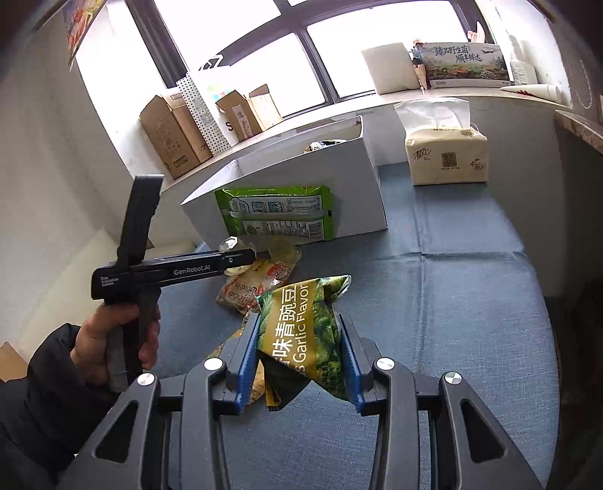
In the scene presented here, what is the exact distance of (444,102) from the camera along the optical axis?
0.236 m

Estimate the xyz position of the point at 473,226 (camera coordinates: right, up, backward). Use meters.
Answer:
(0.209, 0.040, -0.214)

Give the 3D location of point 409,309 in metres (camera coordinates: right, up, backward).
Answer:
(0.098, -0.043, -0.183)

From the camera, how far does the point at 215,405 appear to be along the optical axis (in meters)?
0.062

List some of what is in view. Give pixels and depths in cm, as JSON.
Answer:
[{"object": "garlic pea bag", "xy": [302, 335], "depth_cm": 9.5}]

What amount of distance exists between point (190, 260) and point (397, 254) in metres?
0.208

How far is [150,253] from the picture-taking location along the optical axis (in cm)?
108.0

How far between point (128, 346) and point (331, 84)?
42.45 inches

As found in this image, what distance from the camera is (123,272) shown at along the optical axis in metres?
0.151

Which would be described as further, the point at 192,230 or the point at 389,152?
the point at 192,230

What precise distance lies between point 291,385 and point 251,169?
0.476m

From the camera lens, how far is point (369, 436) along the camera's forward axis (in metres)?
0.119

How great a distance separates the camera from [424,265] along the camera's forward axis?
21.0 cm

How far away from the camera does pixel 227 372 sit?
0.072 metres

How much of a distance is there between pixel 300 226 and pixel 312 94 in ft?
2.983

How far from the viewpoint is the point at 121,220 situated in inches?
42.26

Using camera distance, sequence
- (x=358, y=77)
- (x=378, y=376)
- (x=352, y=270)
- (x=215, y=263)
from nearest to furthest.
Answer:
(x=378, y=376), (x=215, y=263), (x=352, y=270), (x=358, y=77)

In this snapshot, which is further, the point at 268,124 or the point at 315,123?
the point at 268,124
